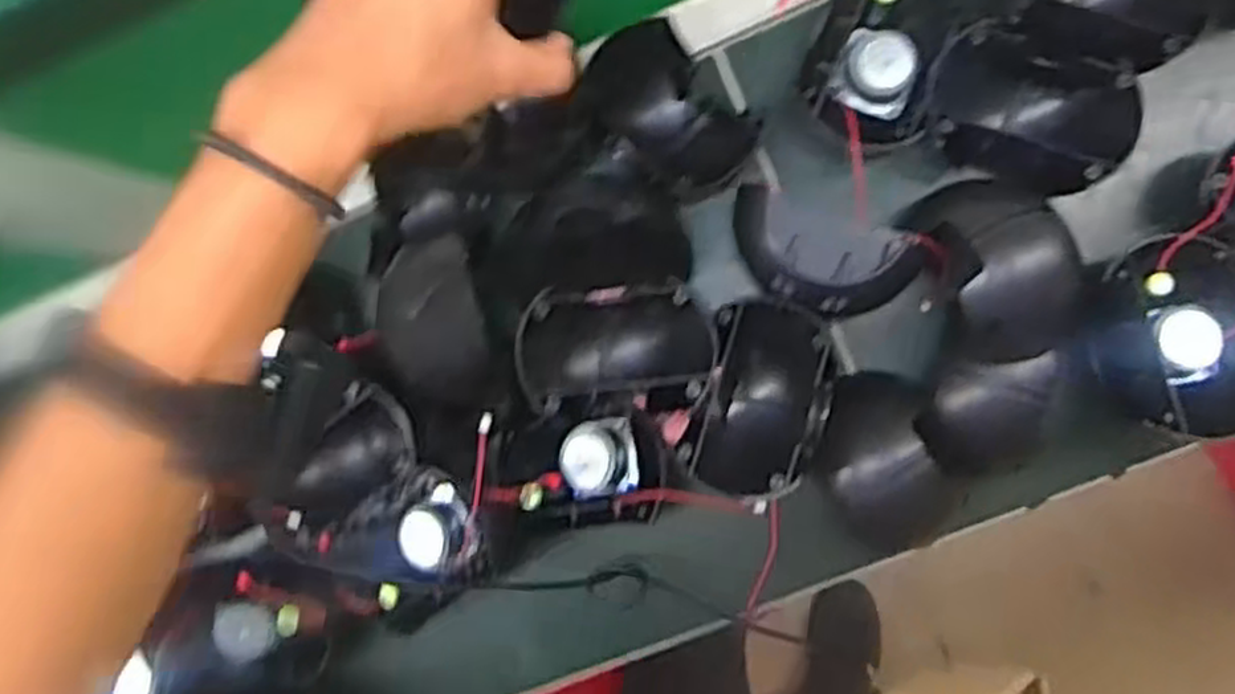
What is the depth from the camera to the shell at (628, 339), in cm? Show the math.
Opposite edges: (514, 357), (710, 318)
Physical span parallel to the image plane ≈ 13.9 cm
Span in pixels = √((710 - 514)² + (357 - 318)²) = 200 px
Focal length ≈ 970 px
Depth = focal length × physical span / span in pixels = 970 × 13.9 / 200 = 67.4 cm
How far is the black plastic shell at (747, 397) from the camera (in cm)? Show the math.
Opposite edges: (786, 304), (734, 496)
Physical span parallel to the image plane ≈ 13.9 cm
Span in pixels = √((786 - 734)² + (496 - 304)²) = 199 px
Depth = focal length × physical span / span in pixels = 970 × 13.9 / 199 = 67.8 cm
